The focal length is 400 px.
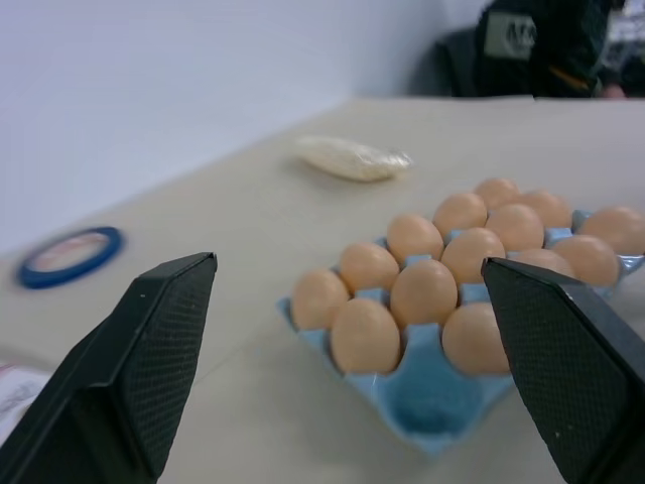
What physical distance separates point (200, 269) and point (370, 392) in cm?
13.8

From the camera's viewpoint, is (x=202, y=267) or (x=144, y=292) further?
(x=202, y=267)

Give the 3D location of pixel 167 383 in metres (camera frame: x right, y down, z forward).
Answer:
(-0.028, 0.026, 0.072)

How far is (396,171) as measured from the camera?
0.48 metres

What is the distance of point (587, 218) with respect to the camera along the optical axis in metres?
0.29

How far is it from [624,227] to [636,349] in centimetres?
25.7

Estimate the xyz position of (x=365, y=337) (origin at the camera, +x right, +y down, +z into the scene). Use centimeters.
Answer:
(2.5, 5.1, 21.7)

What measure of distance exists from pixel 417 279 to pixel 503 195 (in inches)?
5.86

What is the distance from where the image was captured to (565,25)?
90.4 centimetres

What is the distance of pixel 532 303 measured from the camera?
8.0cm

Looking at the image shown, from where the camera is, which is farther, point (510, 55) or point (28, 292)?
point (510, 55)

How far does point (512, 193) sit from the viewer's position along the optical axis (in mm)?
333

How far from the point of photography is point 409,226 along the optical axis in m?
0.30

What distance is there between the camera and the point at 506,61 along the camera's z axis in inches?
35.02

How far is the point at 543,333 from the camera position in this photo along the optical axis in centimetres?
7.6

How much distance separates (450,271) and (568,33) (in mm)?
956

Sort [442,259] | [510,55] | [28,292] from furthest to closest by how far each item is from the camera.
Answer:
[510,55]
[28,292]
[442,259]

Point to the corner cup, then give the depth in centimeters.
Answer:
(428, 406), 19.6 centimeters
